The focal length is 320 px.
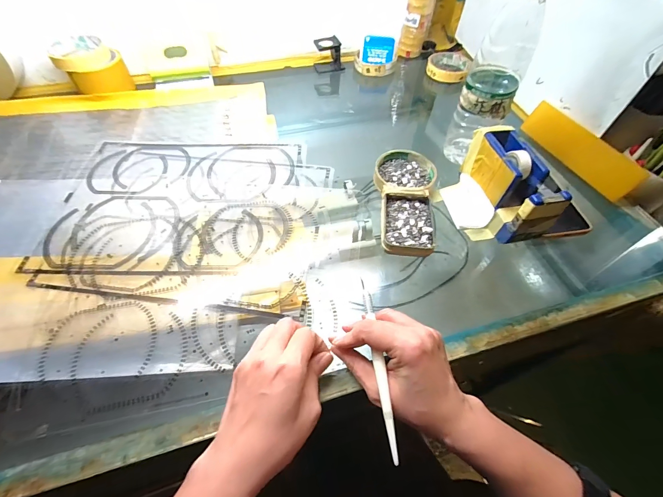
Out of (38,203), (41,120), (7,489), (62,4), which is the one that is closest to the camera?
(7,489)

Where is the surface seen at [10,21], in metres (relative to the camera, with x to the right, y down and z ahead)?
(-0.528, -0.373, 0.529)

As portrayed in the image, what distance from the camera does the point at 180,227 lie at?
38.4cm

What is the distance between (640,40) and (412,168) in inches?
11.92

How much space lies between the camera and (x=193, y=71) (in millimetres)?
574

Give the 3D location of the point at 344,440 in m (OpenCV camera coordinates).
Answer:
(0.016, 0.245, 0.411)

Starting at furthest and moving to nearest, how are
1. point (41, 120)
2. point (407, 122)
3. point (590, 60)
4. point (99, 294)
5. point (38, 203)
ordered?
point (407, 122), point (41, 120), point (590, 60), point (38, 203), point (99, 294)

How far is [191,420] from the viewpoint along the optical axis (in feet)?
0.936

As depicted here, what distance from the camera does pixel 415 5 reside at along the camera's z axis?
2.055ft

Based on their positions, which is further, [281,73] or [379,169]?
[281,73]

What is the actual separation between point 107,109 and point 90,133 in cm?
5.9

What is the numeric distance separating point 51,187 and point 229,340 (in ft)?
1.095

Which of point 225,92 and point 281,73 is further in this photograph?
point 281,73

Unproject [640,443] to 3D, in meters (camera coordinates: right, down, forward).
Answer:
(0.837, 0.530, 0.875)

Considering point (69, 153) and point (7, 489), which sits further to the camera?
point (69, 153)

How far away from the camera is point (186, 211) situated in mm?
400

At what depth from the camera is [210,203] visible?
0.410 meters

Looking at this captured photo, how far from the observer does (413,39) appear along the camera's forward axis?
67.1 cm

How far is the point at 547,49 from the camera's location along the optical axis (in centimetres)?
51.5

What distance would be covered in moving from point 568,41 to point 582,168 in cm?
19.4

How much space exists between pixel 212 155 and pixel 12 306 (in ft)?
0.930

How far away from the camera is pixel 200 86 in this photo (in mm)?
585

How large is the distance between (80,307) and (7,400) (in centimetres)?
25.1
